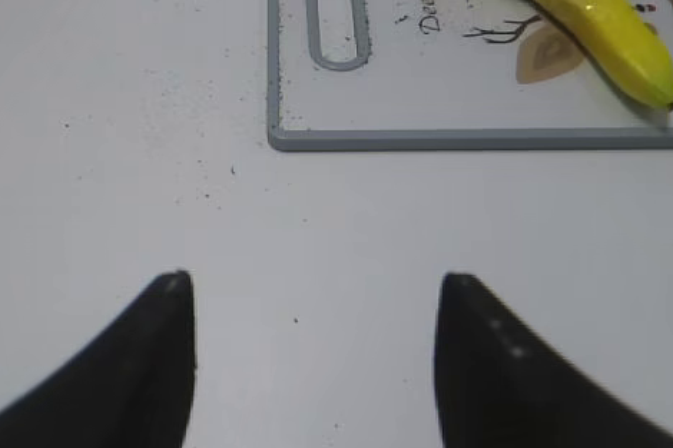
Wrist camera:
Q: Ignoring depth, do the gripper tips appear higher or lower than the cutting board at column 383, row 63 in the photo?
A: Lower.
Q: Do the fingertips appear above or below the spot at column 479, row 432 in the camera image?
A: Above.
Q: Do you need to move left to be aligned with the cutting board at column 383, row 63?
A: Nope.
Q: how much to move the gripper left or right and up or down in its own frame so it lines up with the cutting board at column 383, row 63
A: 48 mm to the right, 41 mm down.
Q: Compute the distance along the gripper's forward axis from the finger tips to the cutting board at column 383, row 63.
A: Approx. 345 mm.
